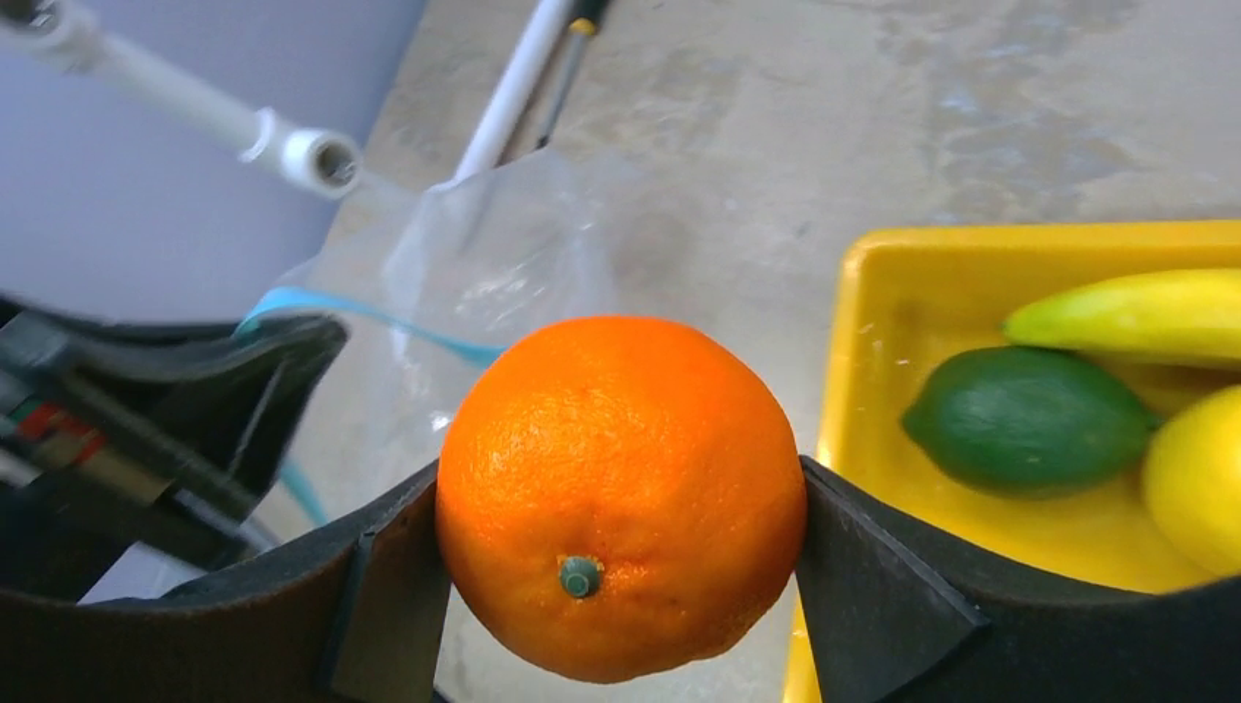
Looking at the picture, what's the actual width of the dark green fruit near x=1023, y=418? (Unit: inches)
2.4 in
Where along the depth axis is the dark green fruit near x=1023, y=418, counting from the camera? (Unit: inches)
9.8 in
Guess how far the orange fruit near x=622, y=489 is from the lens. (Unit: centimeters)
9.9 cm
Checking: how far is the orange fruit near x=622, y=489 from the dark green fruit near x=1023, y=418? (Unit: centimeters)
21.6 cm
